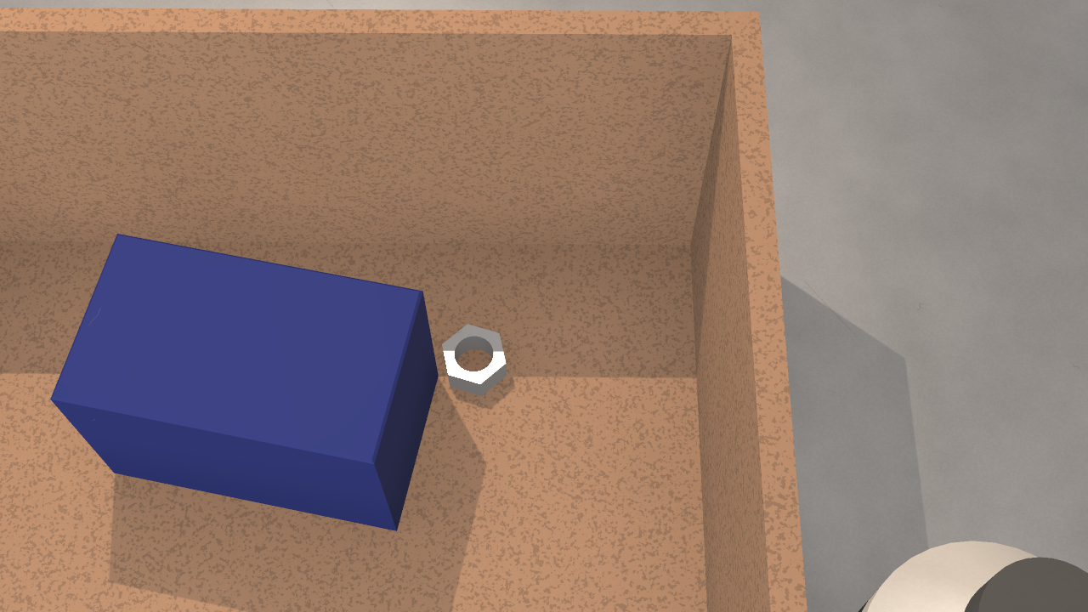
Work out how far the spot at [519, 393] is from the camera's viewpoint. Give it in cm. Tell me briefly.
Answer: Maybe 44 cm.
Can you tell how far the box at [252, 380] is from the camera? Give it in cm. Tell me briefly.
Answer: Looks like 38 cm.
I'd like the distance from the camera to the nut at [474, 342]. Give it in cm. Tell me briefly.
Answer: Depth: 45 cm.
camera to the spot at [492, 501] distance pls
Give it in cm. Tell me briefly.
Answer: I'd say 43 cm.
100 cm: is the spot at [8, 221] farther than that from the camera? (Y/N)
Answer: N
